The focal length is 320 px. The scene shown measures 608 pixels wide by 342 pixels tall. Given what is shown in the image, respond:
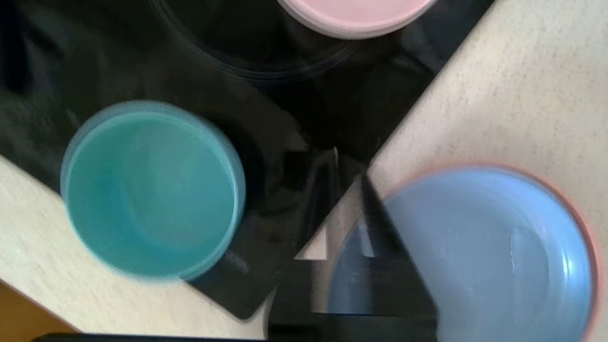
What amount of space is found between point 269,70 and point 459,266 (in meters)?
0.229

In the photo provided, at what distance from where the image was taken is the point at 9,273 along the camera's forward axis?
27.8 centimetres

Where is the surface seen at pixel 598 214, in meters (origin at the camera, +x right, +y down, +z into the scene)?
(0.249, 0.037, 0.265)

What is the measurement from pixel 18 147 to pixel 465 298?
0.393 meters

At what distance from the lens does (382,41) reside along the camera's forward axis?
9.94 inches

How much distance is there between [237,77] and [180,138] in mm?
64

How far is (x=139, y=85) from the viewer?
9.88 inches

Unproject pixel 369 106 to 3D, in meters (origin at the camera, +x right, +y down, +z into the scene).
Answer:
(0.052, -0.051, 0.257)

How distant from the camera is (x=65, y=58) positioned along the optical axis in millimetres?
249

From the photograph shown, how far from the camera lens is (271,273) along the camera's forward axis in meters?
0.269

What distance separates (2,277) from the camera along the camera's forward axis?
278mm

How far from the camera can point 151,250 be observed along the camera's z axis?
0.246 m

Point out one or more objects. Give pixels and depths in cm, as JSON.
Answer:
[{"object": "teal bowl", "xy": [152, 191], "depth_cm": 25.4}, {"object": "grey-blue plate", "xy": [484, 258], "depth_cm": 27.1}]

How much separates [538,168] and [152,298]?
0.347 meters

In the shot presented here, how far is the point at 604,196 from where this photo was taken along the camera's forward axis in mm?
264
